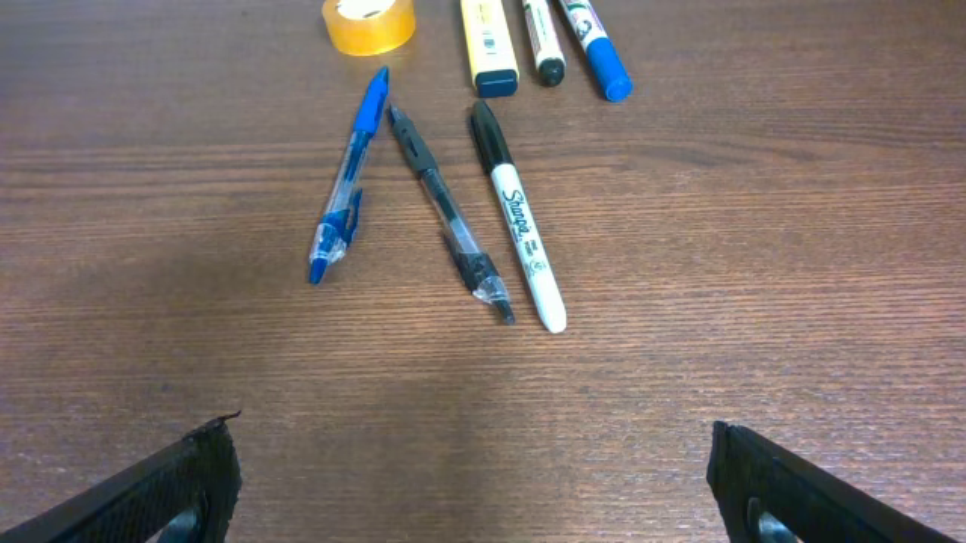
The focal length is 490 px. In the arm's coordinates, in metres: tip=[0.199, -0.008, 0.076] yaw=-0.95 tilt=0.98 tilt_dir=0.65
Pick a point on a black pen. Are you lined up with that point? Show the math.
Black pen: at (474, 264)
Going straight down, the gripper lands at: (488, 503)
Offset right in the image ≈ -0.006 m
Offset up in the image ≈ 0.093 m
Image right, in the arm's axes = (cos(yaw), sin(yaw)) = (cos(-0.95), sin(-0.95)) = (0.582, -0.813)
Image up, in the arm's axes = (-sin(yaw), cos(yaw)) = (0.813, 0.582)
Move = offset right × image right + offset up × image up = -0.006 × (0.582, -0.813) + 0.093 × (0.813, 0.582) = (0.072, 0.059) m
New position = tip + move = (0.199, -0.008) + (0.072, 0.059) = (0.271, 0.051) m
Distance to move = √(0.072² + 0.059²) = 0.093 m
Lined up (within 0.02 m)? 0.093 ≥ 0.02, so no
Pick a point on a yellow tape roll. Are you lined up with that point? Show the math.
Yellow tape roll: at (370, 24)
Going straight down, the gripper lands at: (488, 503)
Offset right in the image ≈ -0.070 m
Offset up in the image ≈ 0.255 m
Image right, in the arm's axes = (cos(yaw), sin(yaw)) = (cos(-0.95), sin(-0.95)) = (0.582, -0.813)
Image up, in the arm's axes = (-sin(yaw), cos(yaw)) = (0.813, 0.582)
Move = offset right × image right + offset up × image up = -0.070 × (0.582, -0.813) + 0.255 × (0.813, 0.582) = (0.167, 0.205) m
New position = tip + move = (0.199, -0.008) + (0.167, 0.205) = (0.366, 0.197) m
Distance to move = √(0.167² + 0.205²) = 0.264 m
Lined up (within 0.02 m)? 0.264 ≥ 0.02, so no
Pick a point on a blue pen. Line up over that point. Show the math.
Blue pen: at (340, 219)
Going straight down, the gripper lands at: (488, 503)
Offset right in the image ≈ -0.068 m
Offset up in the image ≈ 0.118 m
Image right, in the arm's axes = (cos(yaw), sin(yaw)) = (cos(-0.95), sin(-0.95)) = (0.582, -0.813)
Image up, in the arm's axes = (-sin(yaw), cos(yaw)) = (0.813, 0.582)
Move = offset right × image right + offset up × image up = -0.068 × (0.582, -0.813) + 0.118 × (0.813, 0.582) = (0.056, 0.124) m
New position = tip + move = (0.199, -0.008) + (0.056, 0.124) = (0.255, 0.116) m
Distance to move = √(0.056² + 0.124²) = 0.136 m
Lined up to begin with (within 0.02 m)? 0.136 ≥ 0.02, so no
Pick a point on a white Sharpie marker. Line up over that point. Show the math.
White Sharpie marker: at (488, 136)
Going straight down, the gripper lands at: (488, 503)
Offset right in the image ≈ 0.000 m
Offset up in the image ≈ 0.166 m
Image right, in the arm's axes = (cos(yaw), sin(yaw)) = (cos(-0.95), sin(-0.95)) = (0.582, -0.813)
Image up, in the arm's axes = (-sin(yaw), cos(yaw)) = (0.813, 0.582)
Move = offset right × image right + offset up × image up = 0.000 × (0.582, -0.813) + 0.166 × (0.813, 0.582) = (0.135, 0.097) m
New position = tip + move = (0.199, -0.008) + (0.135, 0.097) = (0.334, 0.089) m
Distance to move = √(0.135² + 0.097²) = 0.166 m
Lined up to begin with (within 0.02 m)? 0.166 ≥ 0.02, so no
